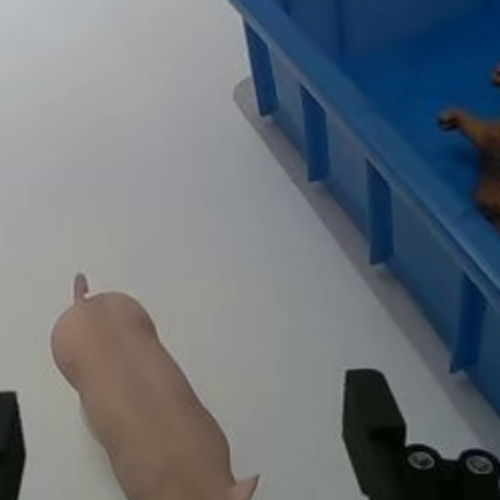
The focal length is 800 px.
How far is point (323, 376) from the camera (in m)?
0.243
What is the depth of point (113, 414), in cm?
17.9
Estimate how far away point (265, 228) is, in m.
0.291
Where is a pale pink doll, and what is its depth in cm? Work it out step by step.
Pixel: (152, 424)
Edges: (107, 455), (196, 396)
Span in pixels = sqrt((196 - 107)^2 + (455 - 396)^2) = 107 px
True span: about 2.4 cm
Depth = focal length * true span / span in pixels = 800 * 2.4 / 107 = 17.9 cm
